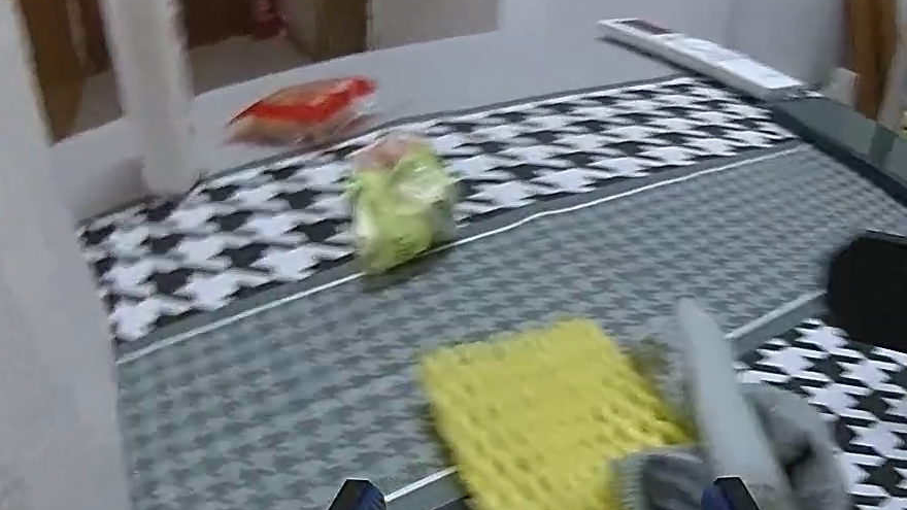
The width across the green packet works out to 4.4 cm.
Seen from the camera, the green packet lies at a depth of 24.5 cm.
